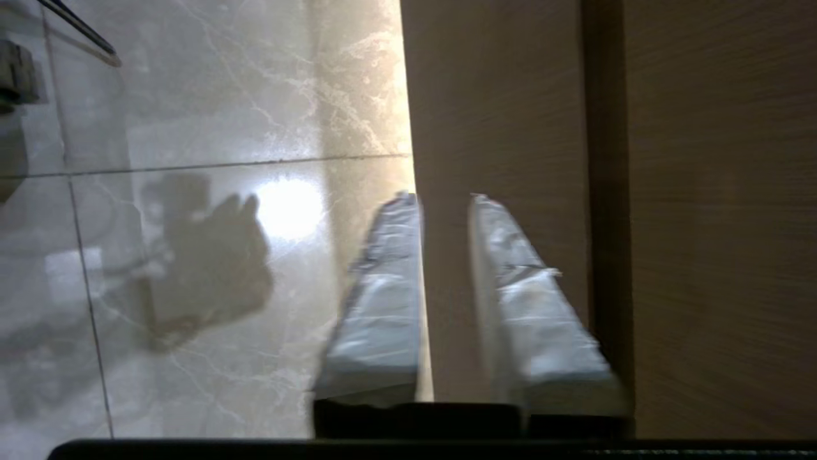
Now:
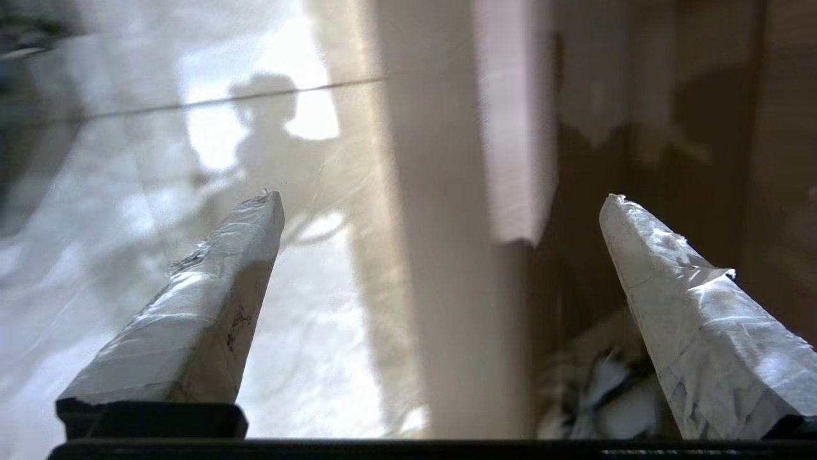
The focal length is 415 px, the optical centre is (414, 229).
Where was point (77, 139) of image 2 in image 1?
[10, 195]
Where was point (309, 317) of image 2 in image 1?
[233, 377]
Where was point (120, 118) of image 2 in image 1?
[62, 178]
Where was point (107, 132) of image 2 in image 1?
[45, 190]
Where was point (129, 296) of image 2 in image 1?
[34, 358]
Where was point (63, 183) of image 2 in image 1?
out of view
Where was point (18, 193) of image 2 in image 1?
out of view
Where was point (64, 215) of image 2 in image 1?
out of view
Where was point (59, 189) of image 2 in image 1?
out of view
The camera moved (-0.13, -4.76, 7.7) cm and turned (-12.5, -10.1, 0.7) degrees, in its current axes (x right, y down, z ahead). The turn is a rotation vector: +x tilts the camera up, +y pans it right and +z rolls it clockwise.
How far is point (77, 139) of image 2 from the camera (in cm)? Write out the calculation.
Match in image 1: (10, 195)
Lens distortion: small
Without the rotation = (10, 195) rotated by (12.5, 10.1, -0.7) degrees = (120, 116)
Disparity in x = 120 - 77 = 43 px
Pixels from centre = 120 - 414 = -294 px
Depth = (focal length × move right - pixels from centre × move ahead) / disparity = (415 × (-0.13) - (-294) × 7.7) / 43 = (-53.95 - (-2263.8)) / 43 = 2209.85 / 43 = 51.4 cm
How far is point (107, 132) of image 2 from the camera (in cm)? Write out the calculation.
Match in image 1: (45, 190)
Lens distortion: small
Without the rotation = (45, 190) rotated by (12.5, 10.1, -0.7) degrees = (147, 110)
Disparity in x = 147 - 107 = 40 px
Pixels from centre = 147 - 414 = -267 px
Depth = (focal length × move right - pixels from centre × move ahead) / disparity = (415 × (-0.13) - (-267) × 7.7) / 40 = (-53.95 - (-2055.9)) / 40 = 2001.95 / 40 = 50.0 cm
